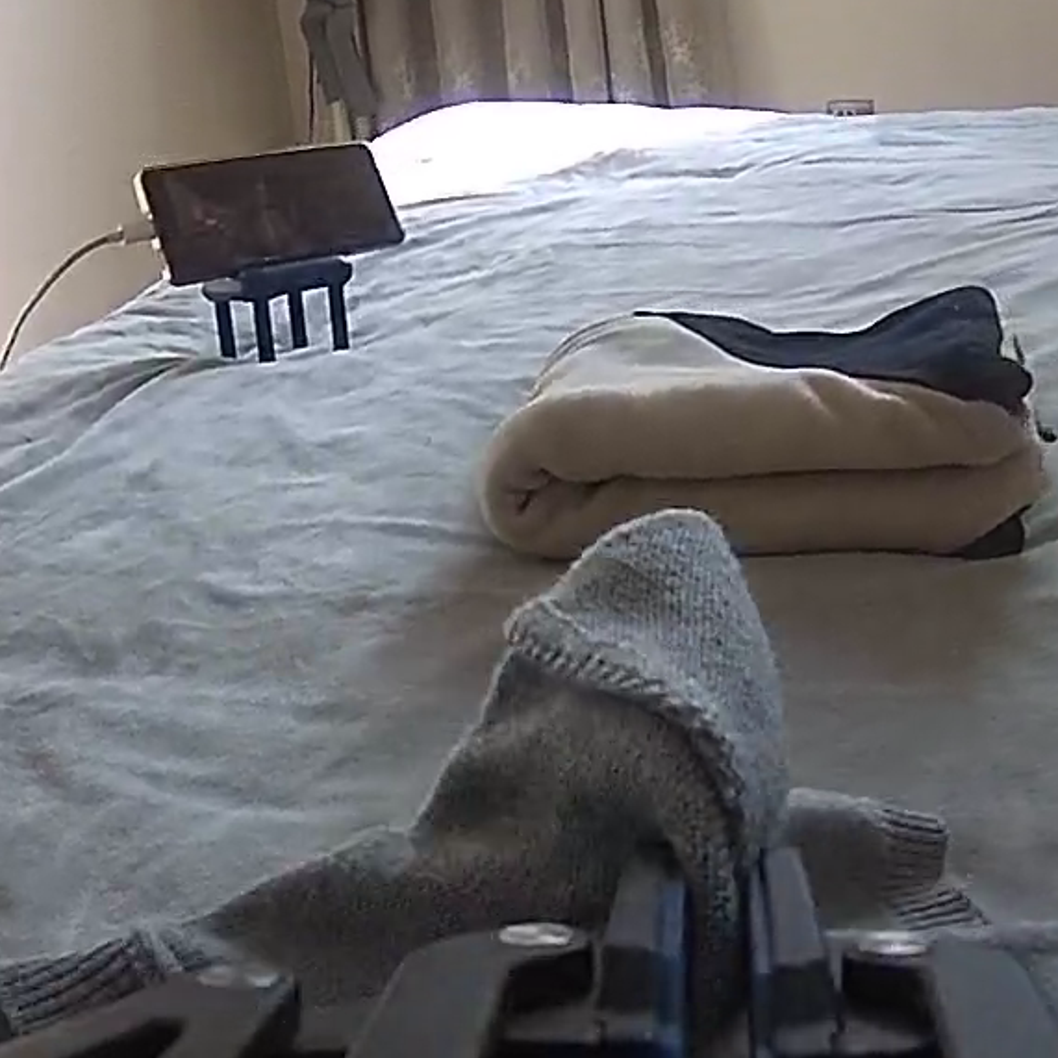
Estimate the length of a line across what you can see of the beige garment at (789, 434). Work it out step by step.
Actual size ≈ 18.2 cm
Edge pixels: (493, 437), (1034, 432)
Size in the image = √((1034 − 493)² + (437 − 432)²) = 541 px
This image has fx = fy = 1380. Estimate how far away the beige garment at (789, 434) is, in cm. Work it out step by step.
Depth = focal length × actual size / size in the image = 1380 × 18.2 / 541 = 46.4 cm
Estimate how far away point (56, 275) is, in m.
1.773
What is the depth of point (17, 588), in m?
0.473
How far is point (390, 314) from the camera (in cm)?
85.0
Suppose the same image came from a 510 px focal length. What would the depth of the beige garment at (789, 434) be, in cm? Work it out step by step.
Depth = focal length × actual size / size in the image = 510 × 18.2 / 541 = 17.2 cm
